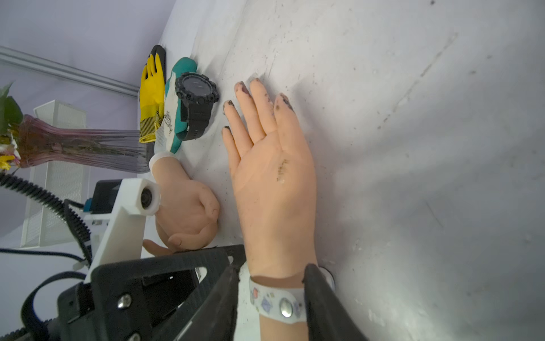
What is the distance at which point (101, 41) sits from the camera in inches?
21.13

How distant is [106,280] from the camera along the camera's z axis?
0.376 ft

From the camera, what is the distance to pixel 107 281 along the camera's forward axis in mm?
115

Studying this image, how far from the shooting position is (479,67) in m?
0.091

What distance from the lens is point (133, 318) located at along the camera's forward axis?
4.56 inches

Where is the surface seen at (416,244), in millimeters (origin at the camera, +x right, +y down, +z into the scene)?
(81, 40, 105)

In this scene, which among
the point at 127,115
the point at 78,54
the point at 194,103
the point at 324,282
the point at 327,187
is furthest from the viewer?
the point at 127,115

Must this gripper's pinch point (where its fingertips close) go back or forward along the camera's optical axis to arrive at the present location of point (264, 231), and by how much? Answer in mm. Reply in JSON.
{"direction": "forward", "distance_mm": 38}

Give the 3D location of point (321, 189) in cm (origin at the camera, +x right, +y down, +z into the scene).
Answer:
(4.1, 1.7, 14.7)

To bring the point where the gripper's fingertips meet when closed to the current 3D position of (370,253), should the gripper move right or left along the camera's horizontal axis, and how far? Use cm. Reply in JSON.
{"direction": "right", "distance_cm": 6.4}

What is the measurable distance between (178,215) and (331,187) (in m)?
0.195

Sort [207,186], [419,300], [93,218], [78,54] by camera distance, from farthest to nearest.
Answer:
[78,54]
[207,186]
[93,218]
[419,300]

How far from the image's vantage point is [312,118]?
156 mm

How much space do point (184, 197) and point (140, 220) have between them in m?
0.081

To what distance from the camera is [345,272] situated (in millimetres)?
132

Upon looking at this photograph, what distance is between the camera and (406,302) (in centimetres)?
10.7

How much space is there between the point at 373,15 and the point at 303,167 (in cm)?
10.5

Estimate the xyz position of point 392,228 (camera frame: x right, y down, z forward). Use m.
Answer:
(0.073, 0.034, 0.113)

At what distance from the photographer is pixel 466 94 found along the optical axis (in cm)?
9.4

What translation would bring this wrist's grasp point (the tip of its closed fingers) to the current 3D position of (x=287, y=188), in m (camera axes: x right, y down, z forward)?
(0.011, -0.037, 0.031)

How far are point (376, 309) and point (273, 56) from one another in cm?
20.9

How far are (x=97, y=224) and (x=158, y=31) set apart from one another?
55.5cm

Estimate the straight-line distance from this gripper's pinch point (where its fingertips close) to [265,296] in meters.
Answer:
0.034

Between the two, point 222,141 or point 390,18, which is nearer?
point 390,18

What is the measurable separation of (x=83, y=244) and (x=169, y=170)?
0.469 feet

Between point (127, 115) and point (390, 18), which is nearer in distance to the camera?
point (390, 18)

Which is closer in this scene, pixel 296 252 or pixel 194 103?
pixel 296 252
